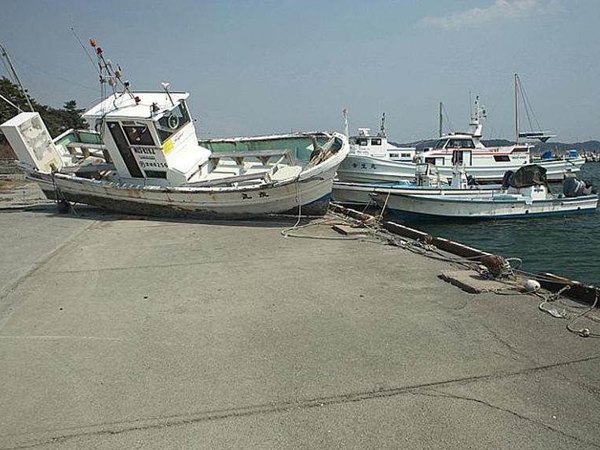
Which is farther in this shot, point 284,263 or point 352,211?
point 352,211

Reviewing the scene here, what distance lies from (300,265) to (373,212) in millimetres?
10608

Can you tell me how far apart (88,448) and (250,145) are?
11.8 metres

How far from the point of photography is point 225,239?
9.46 meters

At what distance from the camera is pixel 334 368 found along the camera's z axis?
3.67 m

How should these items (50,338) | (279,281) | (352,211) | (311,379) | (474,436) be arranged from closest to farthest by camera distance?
(474,436), (311,379), (50,338), (279,281), (352,211)

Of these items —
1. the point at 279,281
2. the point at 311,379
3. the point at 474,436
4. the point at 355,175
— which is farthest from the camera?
the point at 355,175

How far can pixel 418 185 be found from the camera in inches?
706

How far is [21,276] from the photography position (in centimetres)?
662

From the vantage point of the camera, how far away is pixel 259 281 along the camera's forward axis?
20.4 feet

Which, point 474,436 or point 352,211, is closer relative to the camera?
point 474,436

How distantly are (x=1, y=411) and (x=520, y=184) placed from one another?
54.8ft

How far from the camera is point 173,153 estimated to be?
12745 mm

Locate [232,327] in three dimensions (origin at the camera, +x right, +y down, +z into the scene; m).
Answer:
(-0.66, 1.01, 4.57)

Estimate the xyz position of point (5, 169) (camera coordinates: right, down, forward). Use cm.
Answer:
(-2143, -407, 3432)

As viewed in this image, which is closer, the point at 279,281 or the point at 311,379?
the point at 311,379

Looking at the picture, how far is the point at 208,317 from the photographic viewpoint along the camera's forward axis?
16.0 feet

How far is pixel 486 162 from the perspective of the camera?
26.3 meters

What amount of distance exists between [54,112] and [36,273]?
54.0m

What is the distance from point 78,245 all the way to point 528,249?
1100 centimetres

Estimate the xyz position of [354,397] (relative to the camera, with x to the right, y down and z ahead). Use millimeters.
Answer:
(382, 1202, 3244)

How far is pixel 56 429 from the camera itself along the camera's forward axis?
2.94 m

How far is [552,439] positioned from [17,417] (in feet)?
11.0
